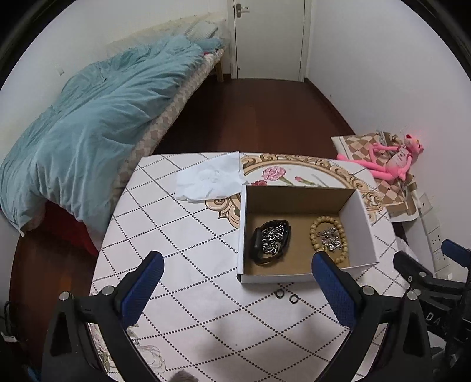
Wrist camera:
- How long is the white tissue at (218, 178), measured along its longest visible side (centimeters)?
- Approx. 13.3cm.
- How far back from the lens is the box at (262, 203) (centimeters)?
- Approx. 27.3cm.
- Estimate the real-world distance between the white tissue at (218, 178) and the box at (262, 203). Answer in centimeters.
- Approx. 10.5cm.
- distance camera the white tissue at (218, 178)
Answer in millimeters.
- Approx. 333mm.
